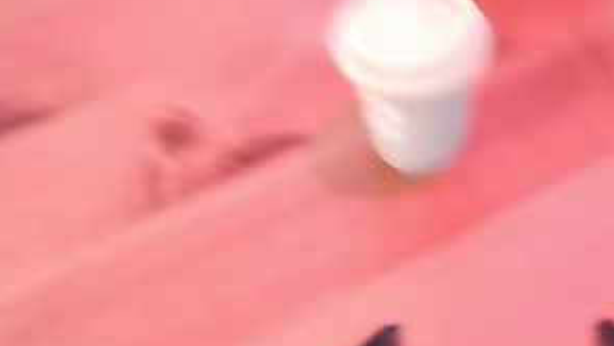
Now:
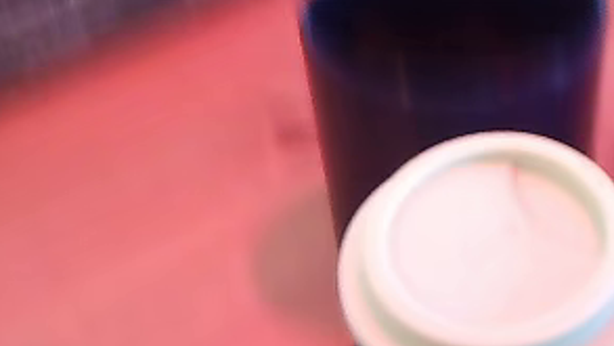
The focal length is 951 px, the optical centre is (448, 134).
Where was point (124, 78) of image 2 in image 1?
out of view
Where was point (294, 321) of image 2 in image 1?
out of view
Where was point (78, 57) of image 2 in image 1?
out of view
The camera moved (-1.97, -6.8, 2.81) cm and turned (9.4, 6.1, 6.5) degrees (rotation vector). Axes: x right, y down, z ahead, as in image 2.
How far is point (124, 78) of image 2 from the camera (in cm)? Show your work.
In image 1: out of view, so can't triangulate
Depth ≈ 38.9 cm
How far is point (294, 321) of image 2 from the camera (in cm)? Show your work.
In image 1: out of view, so can't triangulate
Depth ≈ 29.2 cm
